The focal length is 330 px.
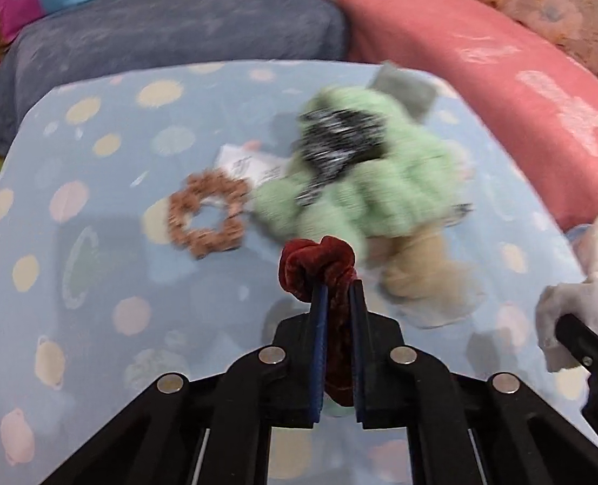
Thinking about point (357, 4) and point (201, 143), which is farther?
point (357, 4)

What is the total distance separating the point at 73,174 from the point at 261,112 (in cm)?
22.8

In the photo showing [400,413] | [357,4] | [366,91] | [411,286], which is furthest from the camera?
[357,4]

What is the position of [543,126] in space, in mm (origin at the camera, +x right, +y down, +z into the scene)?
(400, -184, 415)

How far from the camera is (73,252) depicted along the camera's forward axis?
249 millimetres

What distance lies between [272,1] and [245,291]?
0.679 metres

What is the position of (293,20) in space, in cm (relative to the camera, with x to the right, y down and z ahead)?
(-2.3, -46.2, 58.8)

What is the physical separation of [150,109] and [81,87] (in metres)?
0.148

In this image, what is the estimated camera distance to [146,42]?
1.441 ft

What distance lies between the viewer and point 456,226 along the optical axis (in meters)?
0.316

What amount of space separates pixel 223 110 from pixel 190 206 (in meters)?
0.152

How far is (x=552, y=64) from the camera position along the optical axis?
0.596m

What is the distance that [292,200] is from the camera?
0.779 ft

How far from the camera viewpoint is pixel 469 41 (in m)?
0.513

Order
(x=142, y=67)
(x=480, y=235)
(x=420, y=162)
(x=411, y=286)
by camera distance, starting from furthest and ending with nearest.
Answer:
(x=142, y=67), (x=480, y=235), (x=411, y=286), (x=420, y=162)

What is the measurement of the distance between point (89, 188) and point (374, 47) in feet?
2.055

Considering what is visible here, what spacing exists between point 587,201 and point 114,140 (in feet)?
2.270

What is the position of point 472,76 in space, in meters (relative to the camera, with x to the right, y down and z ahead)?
(0.300, -0.287, 0.471)

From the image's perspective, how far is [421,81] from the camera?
28.6 cm

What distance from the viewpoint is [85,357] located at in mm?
208

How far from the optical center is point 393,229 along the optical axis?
8.75 inches

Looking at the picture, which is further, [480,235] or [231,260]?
[480,235]

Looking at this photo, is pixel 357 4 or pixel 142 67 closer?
pixel 142 67
